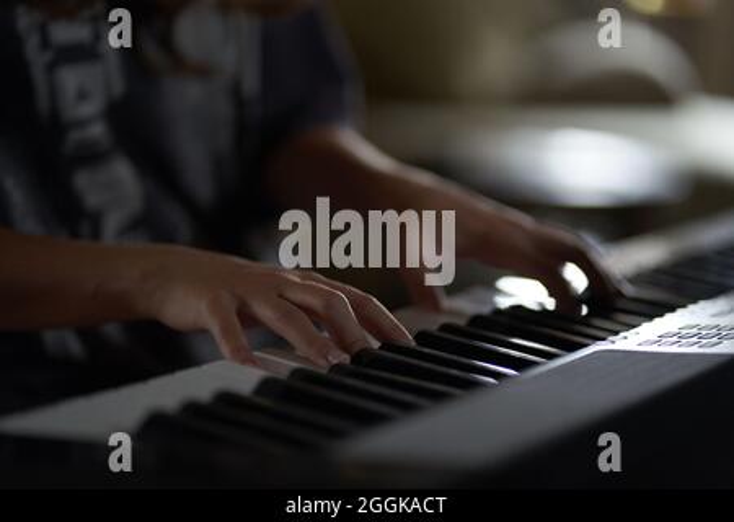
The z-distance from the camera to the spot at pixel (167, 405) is 0.958 m.
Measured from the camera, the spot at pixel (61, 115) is 1.312 m away.
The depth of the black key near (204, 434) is 0.926 m.
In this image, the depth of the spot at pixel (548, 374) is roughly 1.026 m.
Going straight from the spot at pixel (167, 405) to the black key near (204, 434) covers 0.041 m.
